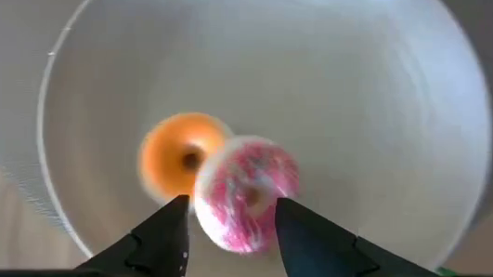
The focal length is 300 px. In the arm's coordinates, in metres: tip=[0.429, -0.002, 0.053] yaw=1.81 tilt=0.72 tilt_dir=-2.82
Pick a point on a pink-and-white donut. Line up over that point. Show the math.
Pink-and-white donut: at (248, 191)
Going straight down, the gripper lands at: (240, 214)
Offset right in the image ~ 0.004 m
Offset up in the image ~ 0.008 m
Image right, in the arm's axes = (cos(yaw), sin(yaw)) = (cos(1.81), sin(1.81)) = (-0.237, 0.972)
Image up, in the arm's axes = (-sin(yaw), cos(yaw)) = (-0.972, -0.237)
Move = offset right * image right + offset up * image up = 0.004 * (-0.237, 0.972) + 0.008 * (-0.972, -0.237) = (-0.009, 0.002) m
Target = tip + move = (0.429, -0.002) + (-0.009, 0.002) = (0.420, 0.000) m
Length of the move = sqrt((-0.009)**2 + 0.002**2) = 0.009 m
Lined up to begin with (within 0.02 m)? 0.009 < 0.02, so yes
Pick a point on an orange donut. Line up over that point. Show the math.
Orange donut: at (178, 157)
Going straight down, the gripper lands at: (240, 214)
Offset right in the image ~ -0.027 m
Offset up in the image ~ 0.029 m
Image right, in the arm's axes = (cos(yaw), sin(yaw)) = (cos(1.81), sin(1.81)) = (-0.237, 0.972)
Image up, in the arm's axes = (-sin(yaw), cos(yaw)) = (-0.972, -0.237)
Move = offset right * image right + offset up * image up = -0.027 * (-0.237, 0.972) + 0.029 * (-0.972, -0.237) = (-0.022, -0.033) m
Target = tip + move = (0.429, -0.002) + (-0.022, -0.033) = (0.407, -0.035) m
Length of the move = sqrt((-0.022)**2 + (-0.033)**2) = 0.040 m
Lined up to begin with (within 0.02 m)? 0.040 >= 0.02, so no
